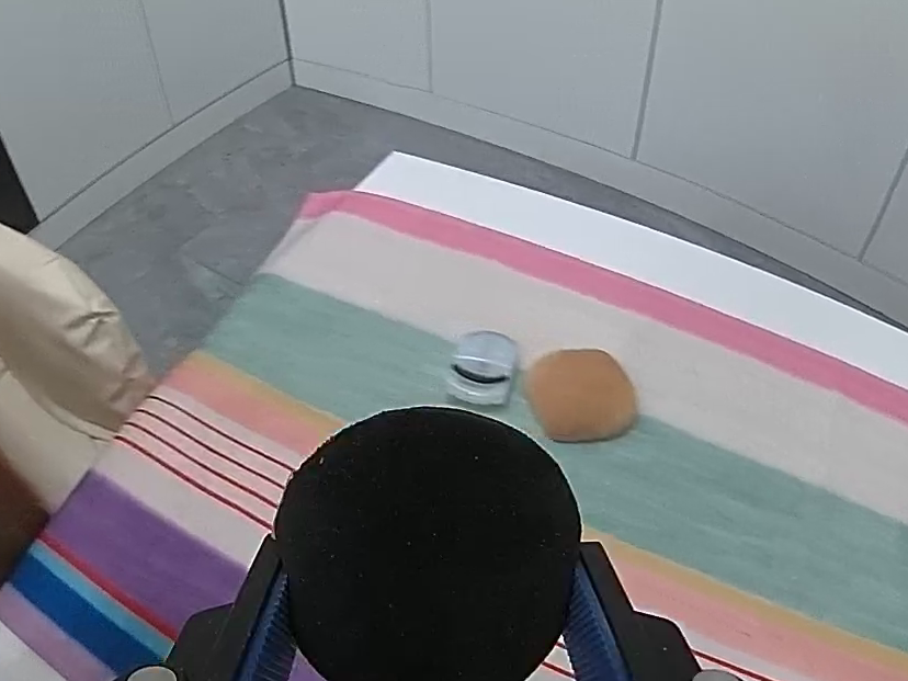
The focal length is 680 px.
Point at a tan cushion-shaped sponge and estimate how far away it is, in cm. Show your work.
Position in the image: (577, 390)
Endpoints: (530, 403), (633, 386)
Apparent size = √((633 - 530)² + (403 - 386)²) = 104 px
Actual size ≈ 6.5 cm
Depth = focal length · actual size / apparent size = 680 · 6.5 / 104 = 42.5 cm
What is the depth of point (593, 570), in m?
0.103
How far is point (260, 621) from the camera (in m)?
0.091
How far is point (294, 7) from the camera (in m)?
1.411
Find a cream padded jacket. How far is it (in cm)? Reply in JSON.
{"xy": [23, 337], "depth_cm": 43.1}
